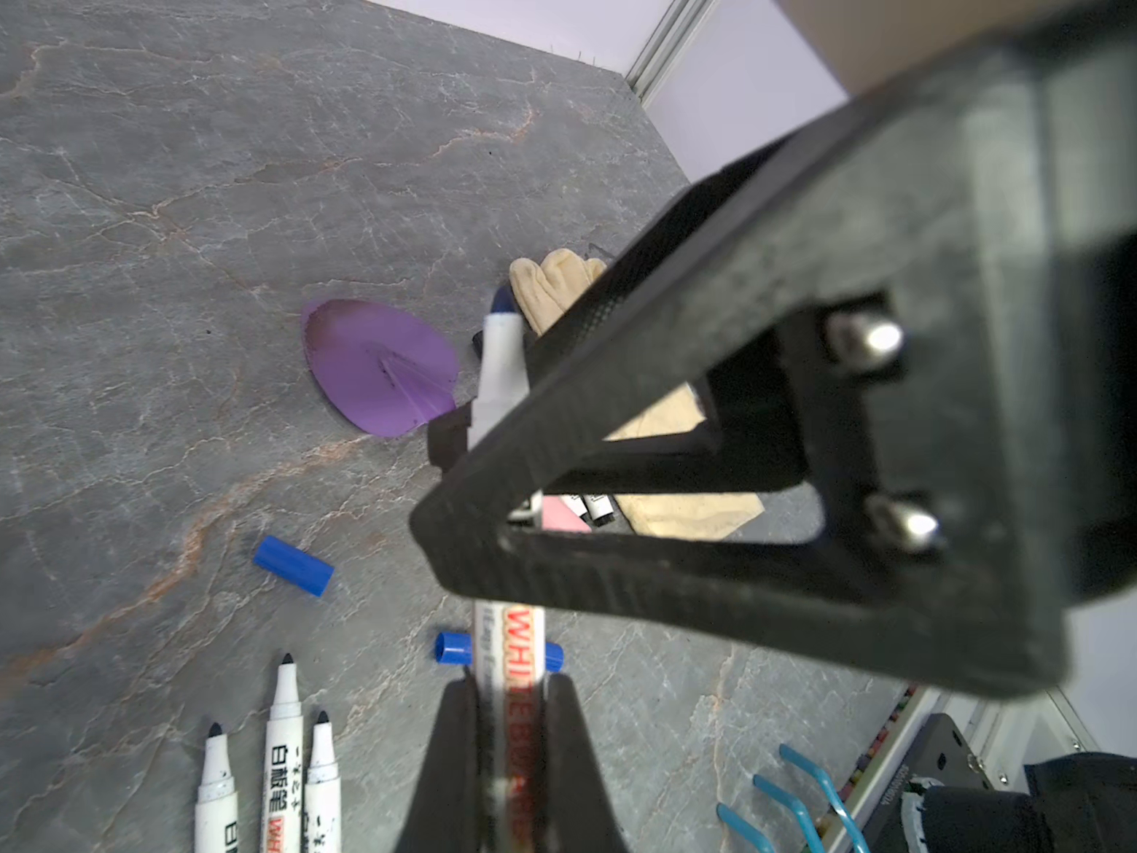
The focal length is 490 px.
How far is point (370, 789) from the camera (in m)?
0.209
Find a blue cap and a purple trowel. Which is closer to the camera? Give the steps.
Blue cap: pixel (281, 560), depth ≈ 22.1 cm
Purple trowel: pixel (383, 366), depth ≈ 27.1 cm
Depths: 22.1 < 27.1
Answer: blue cap
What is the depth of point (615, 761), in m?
0.261
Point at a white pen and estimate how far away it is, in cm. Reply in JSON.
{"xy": [321, 781], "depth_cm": 19.3}
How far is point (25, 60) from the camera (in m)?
0.280
